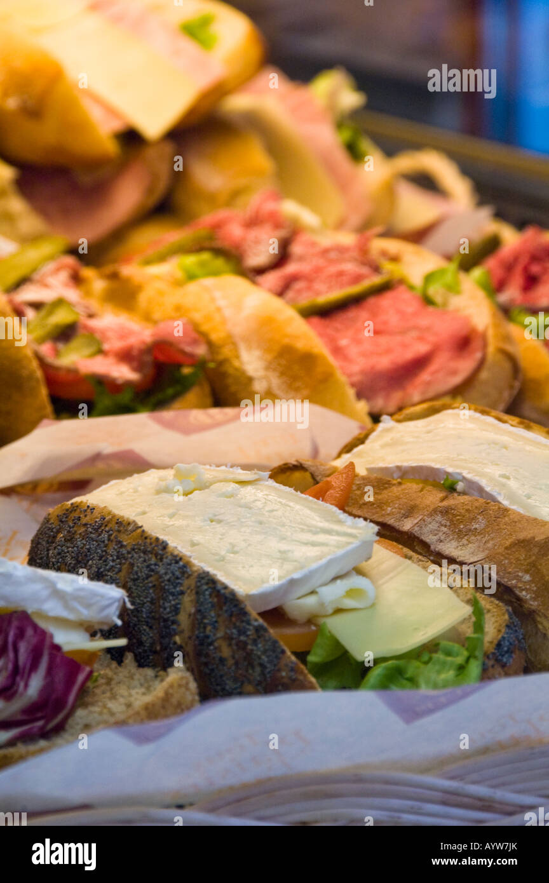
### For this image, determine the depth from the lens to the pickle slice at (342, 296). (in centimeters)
around 67.4 cm

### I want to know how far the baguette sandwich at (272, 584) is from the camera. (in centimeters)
around 40.9 cm

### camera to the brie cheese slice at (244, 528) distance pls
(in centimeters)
around 43.5 cm

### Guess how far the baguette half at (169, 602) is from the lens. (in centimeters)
around 41.4 cm

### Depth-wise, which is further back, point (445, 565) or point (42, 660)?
point (445, 565)

